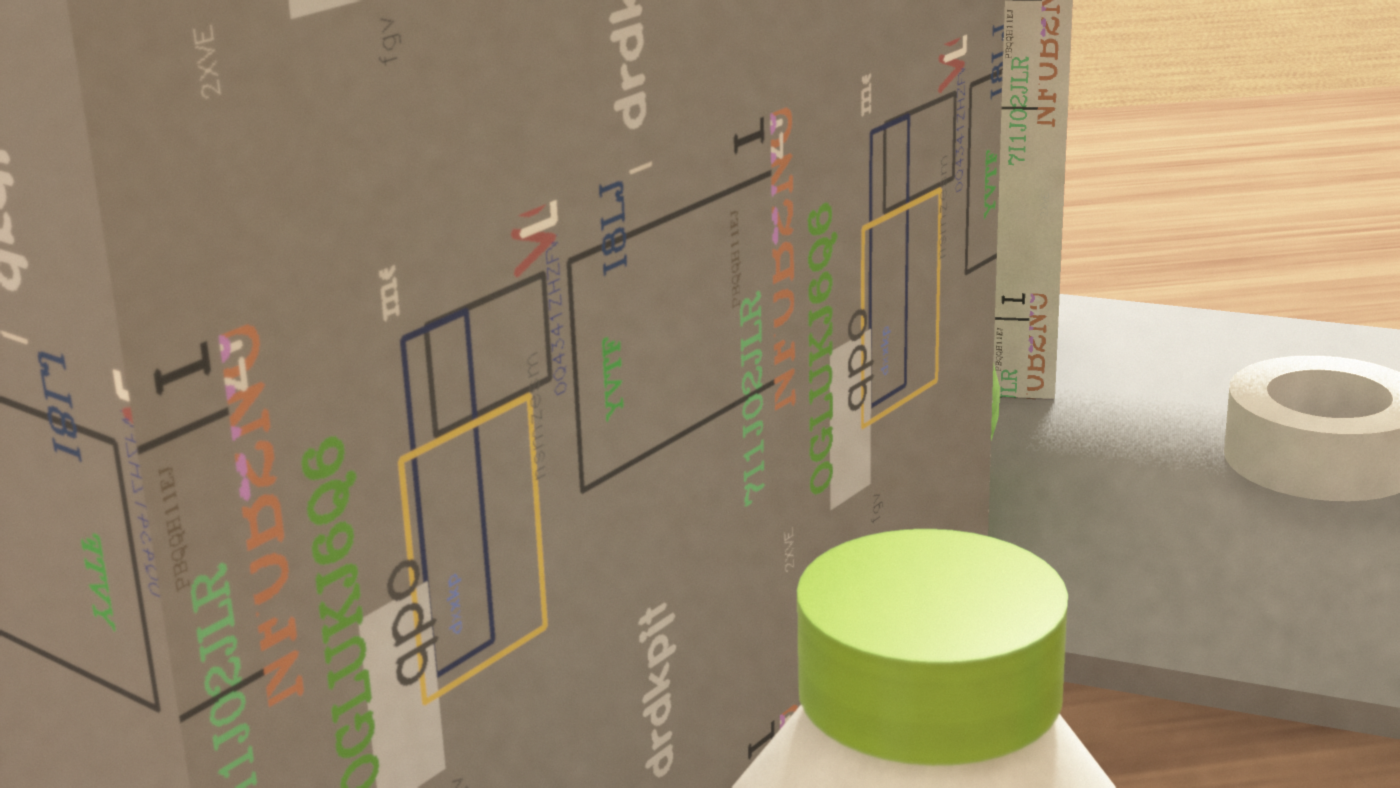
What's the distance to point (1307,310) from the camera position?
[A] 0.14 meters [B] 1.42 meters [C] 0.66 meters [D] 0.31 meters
C
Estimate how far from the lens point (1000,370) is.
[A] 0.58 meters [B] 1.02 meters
A
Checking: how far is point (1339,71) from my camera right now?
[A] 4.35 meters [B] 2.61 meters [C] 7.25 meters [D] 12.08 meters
A
